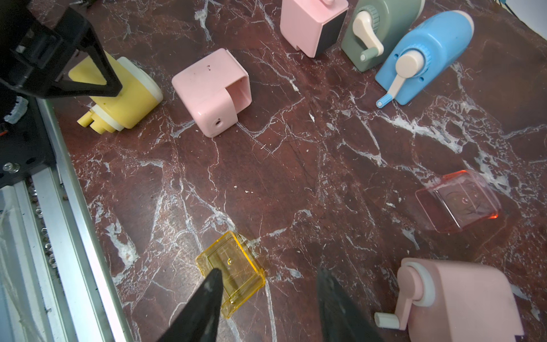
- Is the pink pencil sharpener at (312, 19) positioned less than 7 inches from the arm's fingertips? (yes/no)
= no
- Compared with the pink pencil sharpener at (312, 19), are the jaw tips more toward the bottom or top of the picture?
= bottom
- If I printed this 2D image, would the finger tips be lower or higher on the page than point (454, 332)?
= higher
